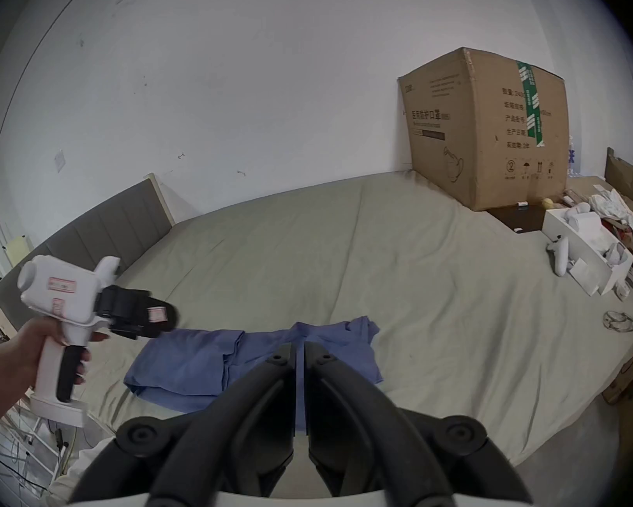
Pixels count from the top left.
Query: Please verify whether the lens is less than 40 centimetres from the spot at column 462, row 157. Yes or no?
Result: No
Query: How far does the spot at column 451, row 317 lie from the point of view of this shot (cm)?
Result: I'd say 31.0 centimetres.
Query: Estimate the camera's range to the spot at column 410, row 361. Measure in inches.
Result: About 10.6 inches.
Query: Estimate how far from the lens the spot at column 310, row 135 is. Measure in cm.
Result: The spot at column 310, row 135 sits about 101.3 centimetres away.
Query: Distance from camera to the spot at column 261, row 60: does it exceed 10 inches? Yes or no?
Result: Yes
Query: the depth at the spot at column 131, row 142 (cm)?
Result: 95.5 centimetres from the camera.
